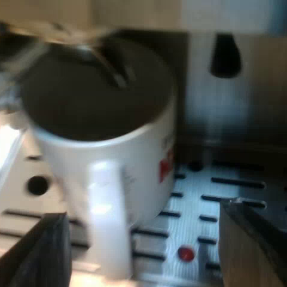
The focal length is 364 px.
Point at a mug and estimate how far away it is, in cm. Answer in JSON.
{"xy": [104, 143], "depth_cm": 16.6}
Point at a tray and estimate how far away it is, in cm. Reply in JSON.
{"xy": [254, 191], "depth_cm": 25.3}
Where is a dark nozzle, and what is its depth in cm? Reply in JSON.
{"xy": [224, 53], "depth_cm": 15.1}
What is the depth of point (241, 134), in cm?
26.3
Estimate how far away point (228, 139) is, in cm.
26.9
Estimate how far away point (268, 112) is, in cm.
23.8
